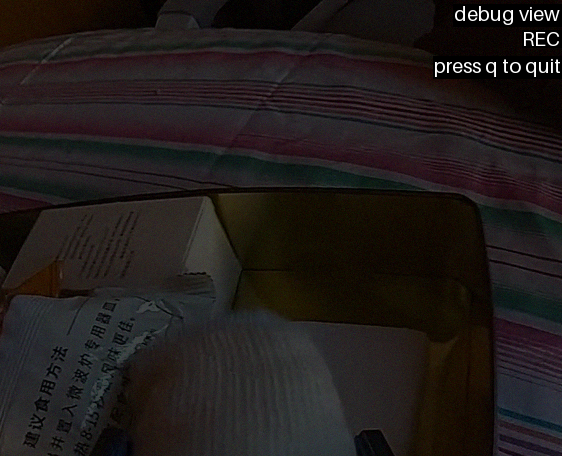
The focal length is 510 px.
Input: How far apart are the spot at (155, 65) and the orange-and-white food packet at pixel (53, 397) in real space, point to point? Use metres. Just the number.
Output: 0.362
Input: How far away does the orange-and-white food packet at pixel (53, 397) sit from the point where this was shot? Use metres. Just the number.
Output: 0.136
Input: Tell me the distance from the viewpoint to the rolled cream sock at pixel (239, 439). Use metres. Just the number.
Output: 0.099
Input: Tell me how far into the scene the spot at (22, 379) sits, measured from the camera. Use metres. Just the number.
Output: 0.138
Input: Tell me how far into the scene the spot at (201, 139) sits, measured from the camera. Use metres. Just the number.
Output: 0.341
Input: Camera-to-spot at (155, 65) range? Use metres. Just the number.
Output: 0.434
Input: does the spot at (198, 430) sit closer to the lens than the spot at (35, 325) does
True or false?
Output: true
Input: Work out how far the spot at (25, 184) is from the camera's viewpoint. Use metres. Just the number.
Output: 0.369
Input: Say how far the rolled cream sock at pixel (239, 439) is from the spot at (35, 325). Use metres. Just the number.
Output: 0.088
